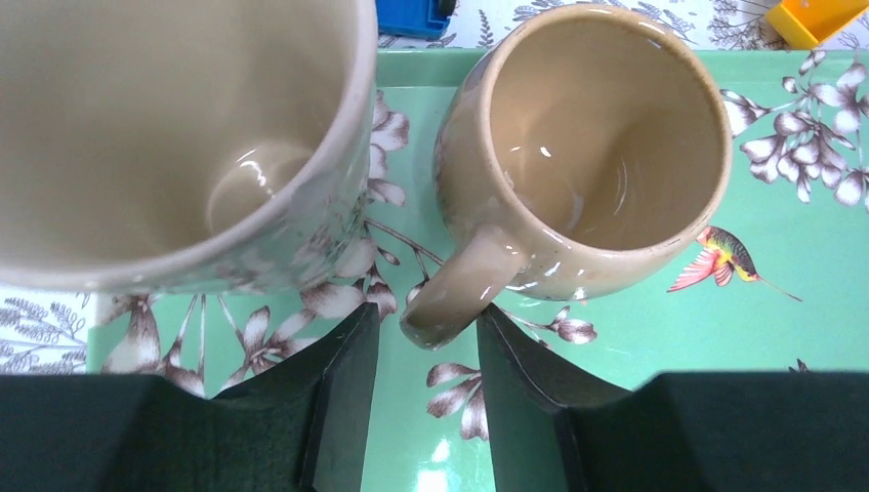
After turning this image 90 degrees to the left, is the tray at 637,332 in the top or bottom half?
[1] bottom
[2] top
[2] top
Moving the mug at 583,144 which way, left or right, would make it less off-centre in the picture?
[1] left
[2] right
[1] left
